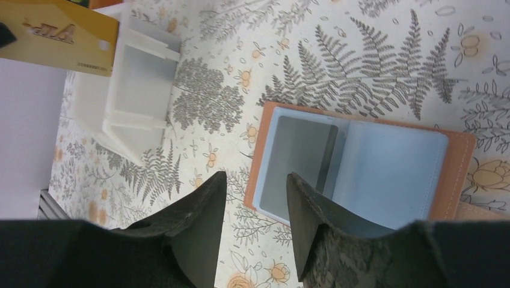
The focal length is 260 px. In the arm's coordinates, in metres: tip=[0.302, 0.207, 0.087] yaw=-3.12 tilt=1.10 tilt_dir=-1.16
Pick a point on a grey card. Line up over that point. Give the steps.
Grey card: pixel (301, 159)
Spot straight below the gripper: (318, 176)
Offset right in the picture ≈ -0.010 m
Offset up in the picture ≈ 0.014 m
Picture right, in the arm's axes = (cos(yaw), sin(yaw)) = (cos(-3.12), sin(-3.12)) = (-1.000, -0.022)
Picture up, in the arm's axes = (-sin(yaw), cos(yaw)) = (0.022, -1.000)
Move = offset right × picture right + offset up × picture up = -0.010 × (-1.000, -0.022) + 0.014 × (0.022, -1.000) = (0.010, -0.014) m
Goal = tip + move = (0.302, 0.207) + (0.010, -0.014) = (0.312, 0.193) m
Distance to move = √(0.010² + (-0.014)²) = 0.017 m
Lined up already (within 0.02 m)? 0.017 < 0.02, so yes
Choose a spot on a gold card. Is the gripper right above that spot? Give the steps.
Gold card: pixel (56, 36)
Spot straight below the gripper: (318, 176)
Offset right in the picture ≈ -0.157 m
Offset up in the picture ≈ 0.113 m
Picture right, in the arm's axes = (cos(yaw), sin(yaw)) = (cos(-3.12), sin(-3.12)) = (-1.000, -0.022)
Picture up, in the arm's axes = (-sin(yaw), cos(yaw)) = (0.022, -1.000)
Move = offset right × picture right + offset up × picture up = -0.157 × (-1.000, -0.022) + 0.113 × (0.022, -1.000) = (0.159, -0.110) m
Goal = tip + move = (0.302, 0.207) + (0.159, -0.110) = (0.461, 0.097) m
Distance to move = √(0.159² + (-0.110)²) = 0.193 m
Lined up (within 0.02 m)? 0.193 ≥ 0.02, so no
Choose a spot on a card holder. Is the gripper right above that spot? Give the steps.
Card holder: pixel (460, 162)
Spot straight below the gripper: (318, 176)
Offset right in the picture ≈ 0.094 m
Offset up in the picture ≈ 0.009 m
Picture right, in the arm's axes = (cos(yaw), sin(yaw)) = (cos(-3.12), sin(-3.12)) = (-1.000, -0.022)
Picture up, in the arm's axes = (-sin(yaw), cos(yaw)) = (0.022, -1.000)
Move = offset right × picture right + offset up × picture up = 0.094 × (-1.000, -0.022) + 0.009 × (0.022, -1.000) = (-0.094, -0.011) m
Goal = tip + move = (0.302, 0.207) + (-0.094, -0.011) = (0.208, 0.196) m
Distance to move = √((-0.094)² + (-0.011)²) = 0.095 m
Lined up (within 0.02 m)? 0.095 ≥ 0.02, so no
